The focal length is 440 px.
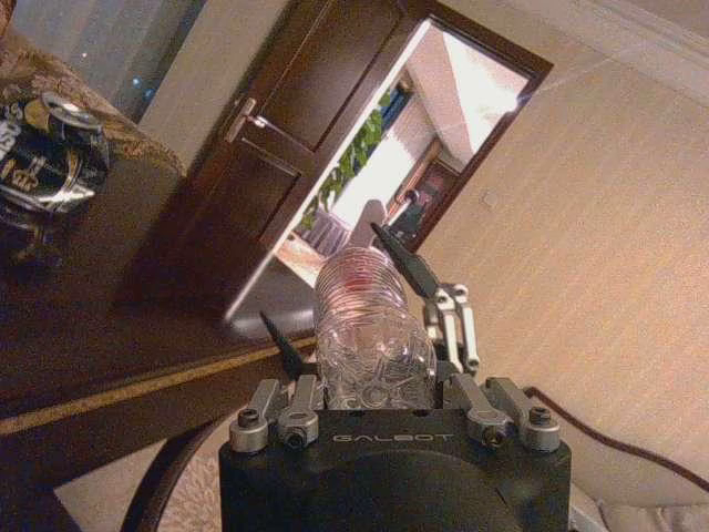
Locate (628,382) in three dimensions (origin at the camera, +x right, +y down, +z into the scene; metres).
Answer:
(1.382, 0.564, 2.198)

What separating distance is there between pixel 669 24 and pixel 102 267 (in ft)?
8.750

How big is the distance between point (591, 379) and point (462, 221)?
1.075 metres

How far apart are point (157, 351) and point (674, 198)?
254.4cm

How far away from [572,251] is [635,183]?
1.482 feet

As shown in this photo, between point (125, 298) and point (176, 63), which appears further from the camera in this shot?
point (176, 63)

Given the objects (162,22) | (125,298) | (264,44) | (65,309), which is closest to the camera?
(65,309)

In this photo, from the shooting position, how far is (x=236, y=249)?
0.727 m

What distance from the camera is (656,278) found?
7.138 feet

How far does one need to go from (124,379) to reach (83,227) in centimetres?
22.1

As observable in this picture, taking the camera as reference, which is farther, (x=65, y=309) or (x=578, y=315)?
(x=578, y=315)

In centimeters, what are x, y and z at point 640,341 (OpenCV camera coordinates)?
(143.7, 35.5, 218.9)

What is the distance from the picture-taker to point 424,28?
2.680m

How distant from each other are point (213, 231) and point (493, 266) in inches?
77.49

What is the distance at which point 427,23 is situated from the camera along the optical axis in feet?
8.666

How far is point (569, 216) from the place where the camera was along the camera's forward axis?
2.310 m

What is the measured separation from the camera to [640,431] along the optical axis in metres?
2.174

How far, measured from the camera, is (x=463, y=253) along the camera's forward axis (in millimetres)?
2490

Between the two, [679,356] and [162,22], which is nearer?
[679,356]

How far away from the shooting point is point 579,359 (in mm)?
2275

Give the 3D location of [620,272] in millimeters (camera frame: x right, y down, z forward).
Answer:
(1358, 2, 2227)

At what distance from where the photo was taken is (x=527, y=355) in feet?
7.741

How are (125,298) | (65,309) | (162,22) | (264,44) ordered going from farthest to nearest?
(162,22) > (264,44) > (125,298) > (65,309)
